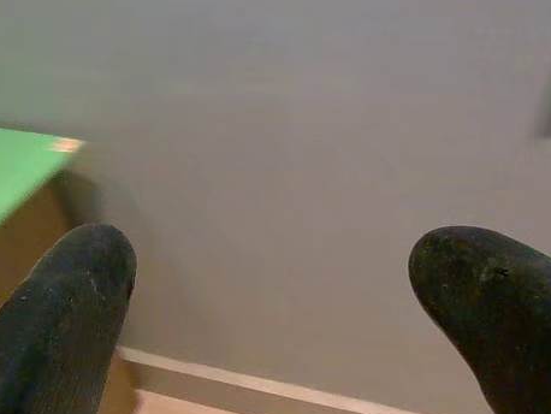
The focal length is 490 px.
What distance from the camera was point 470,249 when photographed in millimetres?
87

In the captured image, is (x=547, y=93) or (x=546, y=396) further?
(x=547, y=93)

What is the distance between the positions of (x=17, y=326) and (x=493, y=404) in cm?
7.5

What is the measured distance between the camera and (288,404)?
29.60 inches

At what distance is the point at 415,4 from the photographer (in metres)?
0.36

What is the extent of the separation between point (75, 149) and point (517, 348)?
498 millimetres

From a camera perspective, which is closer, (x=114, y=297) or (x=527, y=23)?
(x=114, y=297)

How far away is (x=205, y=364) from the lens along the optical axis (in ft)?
2.53

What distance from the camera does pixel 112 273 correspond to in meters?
0.09

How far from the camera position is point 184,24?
0.42 m

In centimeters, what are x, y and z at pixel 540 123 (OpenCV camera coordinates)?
(20.4, -6.4, 39.0)

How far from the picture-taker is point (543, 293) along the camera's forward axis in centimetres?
7.2

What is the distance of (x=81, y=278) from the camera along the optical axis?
2.92 inches

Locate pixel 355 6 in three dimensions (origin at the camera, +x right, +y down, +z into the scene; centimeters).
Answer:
(6.0, -15.1, 37.7)

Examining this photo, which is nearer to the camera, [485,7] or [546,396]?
[546,396]

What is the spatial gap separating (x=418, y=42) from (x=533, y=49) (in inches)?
3.09

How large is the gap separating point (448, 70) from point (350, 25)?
82 millimetres

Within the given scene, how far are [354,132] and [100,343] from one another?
1.281ft

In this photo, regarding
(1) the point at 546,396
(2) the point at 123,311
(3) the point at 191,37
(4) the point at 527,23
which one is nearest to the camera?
(1) the point at 546,396

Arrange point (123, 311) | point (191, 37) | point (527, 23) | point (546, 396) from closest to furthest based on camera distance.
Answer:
point (546, 396)
point (123, 311)
point (527, 23)
point (191, 37)

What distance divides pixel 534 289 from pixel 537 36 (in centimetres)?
34.2

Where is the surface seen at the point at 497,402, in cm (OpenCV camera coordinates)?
(3.6, 3.2, 8.0)

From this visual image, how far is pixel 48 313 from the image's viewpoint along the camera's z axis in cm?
6.4
